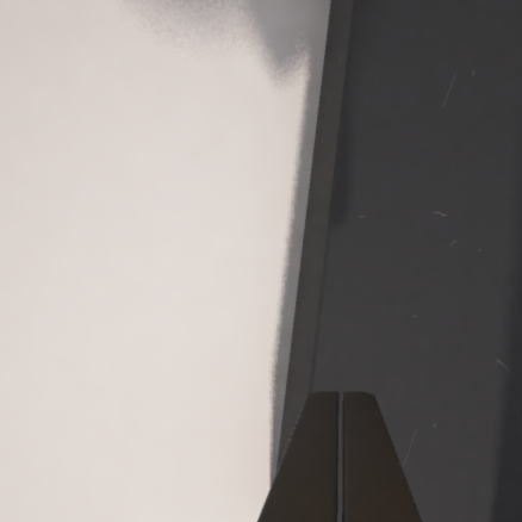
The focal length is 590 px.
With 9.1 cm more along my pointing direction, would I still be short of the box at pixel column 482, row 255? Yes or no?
no
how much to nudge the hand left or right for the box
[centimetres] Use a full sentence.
The left/right displacement of the box relative to the tool tip is 3.6 cm right.
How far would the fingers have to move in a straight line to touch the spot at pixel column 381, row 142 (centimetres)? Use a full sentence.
The gap between the jaw tips and the spot at pixel column 381, row 142 is about 6.2 cm.
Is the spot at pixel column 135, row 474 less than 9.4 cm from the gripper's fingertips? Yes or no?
yes
